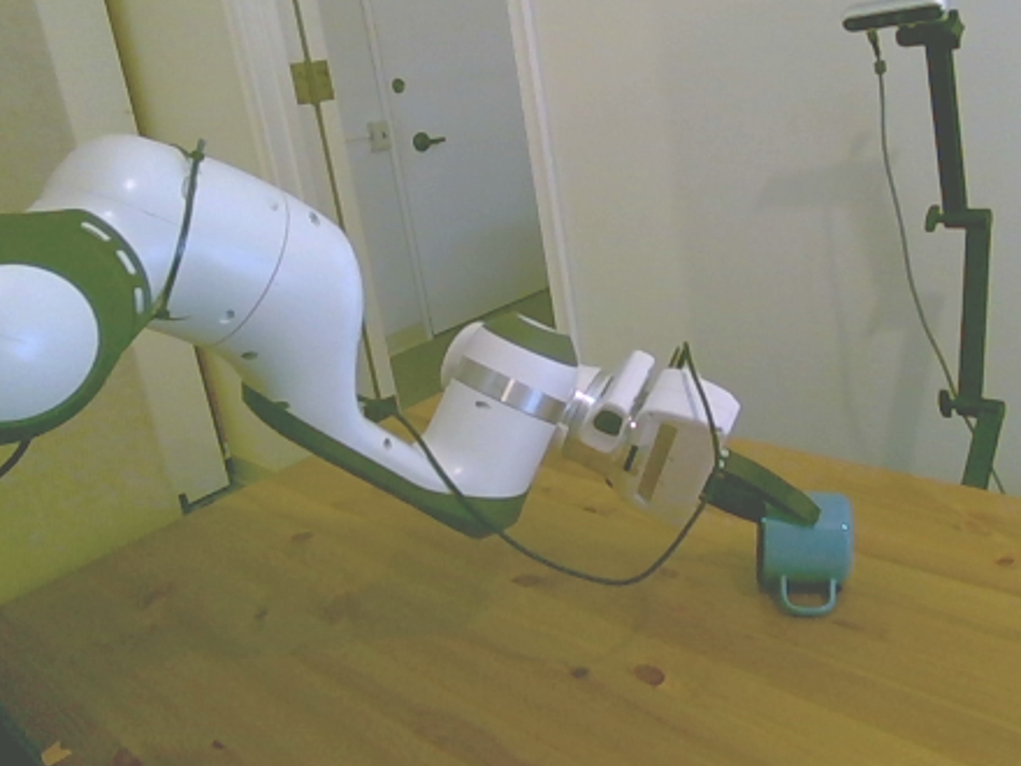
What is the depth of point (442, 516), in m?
0.692
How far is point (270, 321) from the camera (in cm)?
55.2
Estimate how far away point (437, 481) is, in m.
0.683
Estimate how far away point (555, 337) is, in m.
0.730
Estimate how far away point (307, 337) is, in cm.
57.1
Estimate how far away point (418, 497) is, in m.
0.677
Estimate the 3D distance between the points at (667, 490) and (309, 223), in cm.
41.9
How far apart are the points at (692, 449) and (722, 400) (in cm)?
5.5
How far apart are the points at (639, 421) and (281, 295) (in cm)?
32.1
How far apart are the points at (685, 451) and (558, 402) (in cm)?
12.5
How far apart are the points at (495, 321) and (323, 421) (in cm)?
17.3
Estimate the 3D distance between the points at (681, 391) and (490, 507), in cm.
17.7
